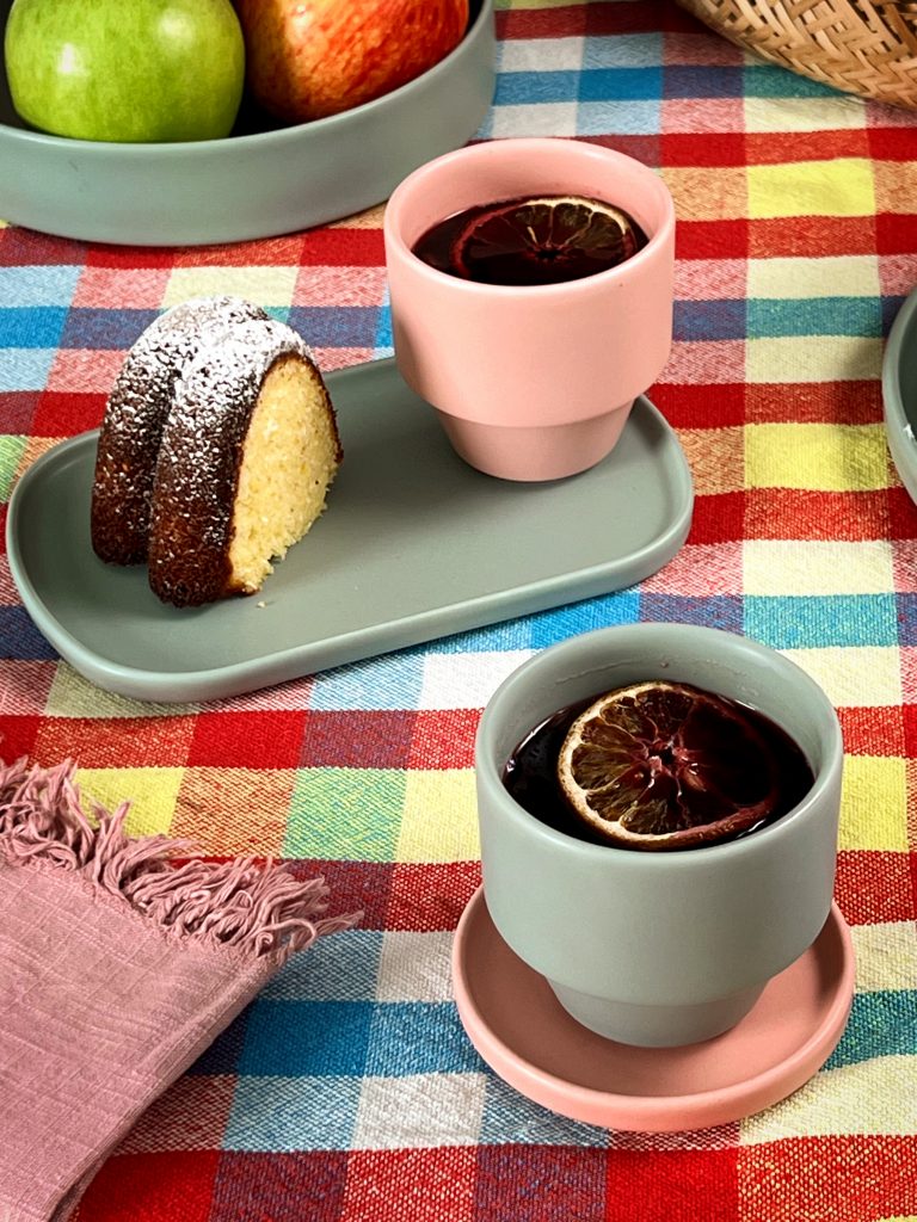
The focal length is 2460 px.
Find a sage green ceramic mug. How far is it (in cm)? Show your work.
Location: (641, 899)
Edge pixels: (656, 1045), (663, 623)
Span in the image = sqrt((663 - 656)^2 + (1045 - 623)^2) = 422 px
Real span: about 9.8 cm
Distance = focal length * real span / span in the image = 2460 * 9.8 / 422 = 57.1 cm
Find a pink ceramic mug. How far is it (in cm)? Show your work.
Location: (536, 335)
Edge pixels: (525, 137), (536, 479)
Span in the image = sqrt((536 - 525)^2 + (479 - 137)^2) = 342 px
Real span: about 10.5 cm
Distance = focal length * real span / span in the image = 2460 * 10.5 / 342 = 75.5 cm
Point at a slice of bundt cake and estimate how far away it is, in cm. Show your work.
Location: (239, 463)
Edge pixels: (195, 605), (283, 323)
Span in the image = sqrt((283 - 195)^2 + (605 - 323)^2) = 295 px
Real span: about 8.8 cm
Distance = focal length * real span / span in the image = 2460 * 8.8 / 295 = 73.4 cm
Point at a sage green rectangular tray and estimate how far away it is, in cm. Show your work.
Location: (355, 555)
Edge pixels: (28, 609), (693, 497)
Span in the image = sqrt((693 - 28)^2 + (609 - 497)^2) = 674 px
Real span: about 20.9 cm
Distance = focal length * real span / span in the image = 2460 * 20.9 / 674 = 76.3 cm
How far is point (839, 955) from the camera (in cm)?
62.1
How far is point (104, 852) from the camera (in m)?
0.659
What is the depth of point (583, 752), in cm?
58.8
